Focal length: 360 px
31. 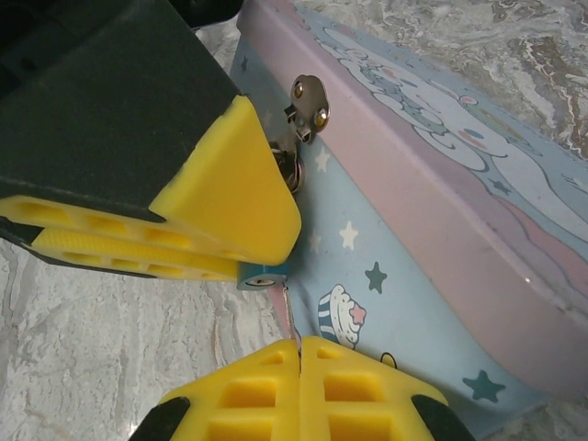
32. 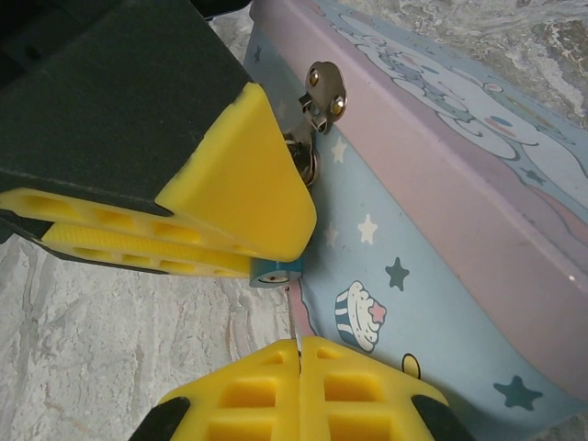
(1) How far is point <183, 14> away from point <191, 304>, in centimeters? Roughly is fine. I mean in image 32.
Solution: 18 cm
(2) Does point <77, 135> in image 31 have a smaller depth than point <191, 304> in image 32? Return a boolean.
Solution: true
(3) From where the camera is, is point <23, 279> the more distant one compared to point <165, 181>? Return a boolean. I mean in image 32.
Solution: true
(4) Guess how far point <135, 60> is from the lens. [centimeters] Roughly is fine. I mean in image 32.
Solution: 7 cm
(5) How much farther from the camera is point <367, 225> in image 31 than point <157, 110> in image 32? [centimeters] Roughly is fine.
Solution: 2 cm
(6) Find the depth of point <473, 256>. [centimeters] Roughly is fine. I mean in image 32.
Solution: 7 cm
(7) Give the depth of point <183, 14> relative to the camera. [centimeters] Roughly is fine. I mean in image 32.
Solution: 8 cm
